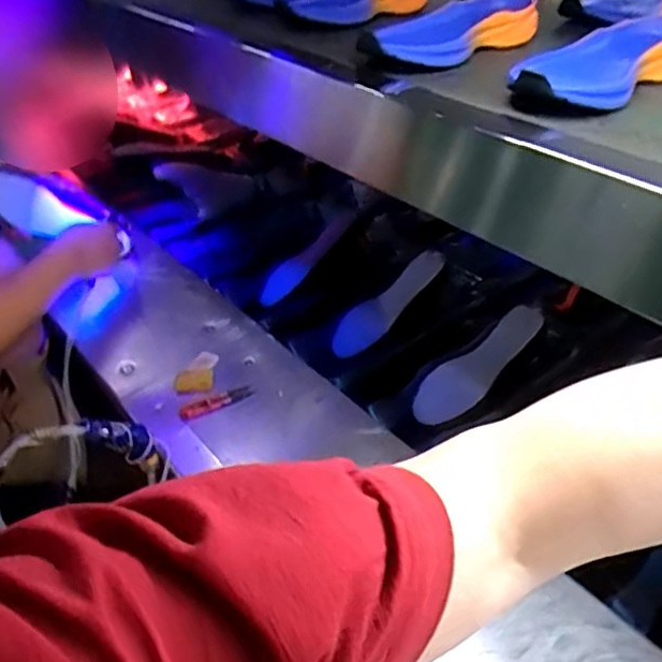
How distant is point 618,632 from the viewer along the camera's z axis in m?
0.598

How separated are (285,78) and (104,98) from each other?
908 mm

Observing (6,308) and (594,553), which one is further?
(6,308)

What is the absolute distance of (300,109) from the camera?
1.062m

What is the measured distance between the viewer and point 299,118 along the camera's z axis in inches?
42.87

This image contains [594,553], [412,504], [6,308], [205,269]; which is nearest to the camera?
[412,504]

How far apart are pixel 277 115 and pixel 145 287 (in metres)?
0.390

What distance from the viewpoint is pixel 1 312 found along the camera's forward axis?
35.20 inches

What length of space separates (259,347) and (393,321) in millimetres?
239

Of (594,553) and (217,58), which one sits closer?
(594,553)

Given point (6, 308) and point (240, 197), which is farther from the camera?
point (240, 197)

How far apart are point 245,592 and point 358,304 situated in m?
0.885

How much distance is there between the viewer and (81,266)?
99.6cm

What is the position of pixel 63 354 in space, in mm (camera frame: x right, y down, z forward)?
(-426, 38, 1010)

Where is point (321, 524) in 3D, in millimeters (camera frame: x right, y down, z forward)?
(-3, 62, 202)

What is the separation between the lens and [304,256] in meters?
1.189

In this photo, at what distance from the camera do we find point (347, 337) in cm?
104.5

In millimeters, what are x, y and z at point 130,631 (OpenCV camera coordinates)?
(-53, 79, 167)

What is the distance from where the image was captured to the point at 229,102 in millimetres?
1065

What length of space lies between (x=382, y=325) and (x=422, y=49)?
49.4 centimetres

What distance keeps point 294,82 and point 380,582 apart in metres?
0.917

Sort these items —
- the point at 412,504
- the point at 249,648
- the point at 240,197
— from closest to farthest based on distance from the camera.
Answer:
the point at 249,648
the point at 412,504
the point at 240,197

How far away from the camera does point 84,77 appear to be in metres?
1.539
